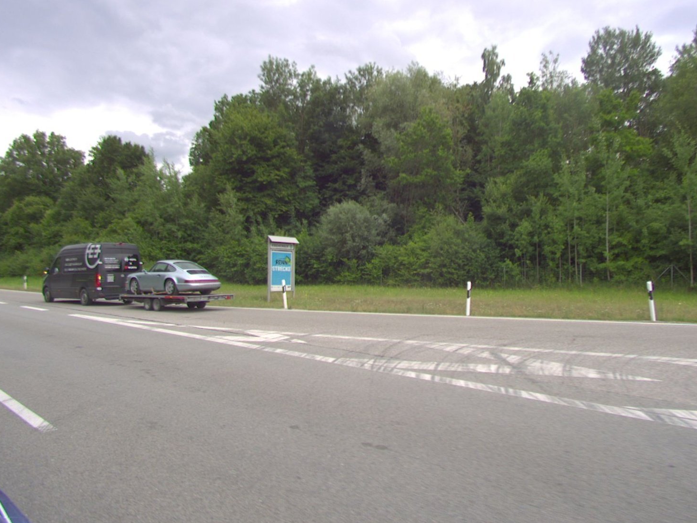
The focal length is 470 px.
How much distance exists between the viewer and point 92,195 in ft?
171

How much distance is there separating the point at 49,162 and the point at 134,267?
63.3 meters

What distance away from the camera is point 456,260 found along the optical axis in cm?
3126

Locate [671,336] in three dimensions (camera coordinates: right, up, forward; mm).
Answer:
(6559, -1478, 9352)

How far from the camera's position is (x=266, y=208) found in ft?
146

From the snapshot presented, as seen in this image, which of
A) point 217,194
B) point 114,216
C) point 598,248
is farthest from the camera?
point 114,216

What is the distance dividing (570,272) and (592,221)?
3859 mm

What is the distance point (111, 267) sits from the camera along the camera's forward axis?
19.0 m

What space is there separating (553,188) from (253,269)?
24.3 metres

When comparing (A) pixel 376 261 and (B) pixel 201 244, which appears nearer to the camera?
(A) pixel 376 261

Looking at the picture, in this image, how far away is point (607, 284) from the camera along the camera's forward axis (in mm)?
27105

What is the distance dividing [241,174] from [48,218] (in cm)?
2890

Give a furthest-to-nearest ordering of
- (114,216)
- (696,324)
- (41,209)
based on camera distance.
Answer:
(41,209) > (114,216) > (696,324)

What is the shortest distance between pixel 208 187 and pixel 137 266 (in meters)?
28.5

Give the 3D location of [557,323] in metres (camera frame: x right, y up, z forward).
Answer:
(5.34, -1.53, 11.86)

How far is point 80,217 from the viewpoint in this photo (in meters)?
51.7

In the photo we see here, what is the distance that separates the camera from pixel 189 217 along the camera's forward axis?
1765 inches

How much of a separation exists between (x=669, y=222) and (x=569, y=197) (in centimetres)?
550

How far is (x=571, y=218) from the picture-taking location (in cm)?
2962

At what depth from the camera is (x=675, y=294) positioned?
2423cm

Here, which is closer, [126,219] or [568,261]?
[568,261]

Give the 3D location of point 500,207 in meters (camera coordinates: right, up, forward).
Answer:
(10.29, 3.52, 31.69)
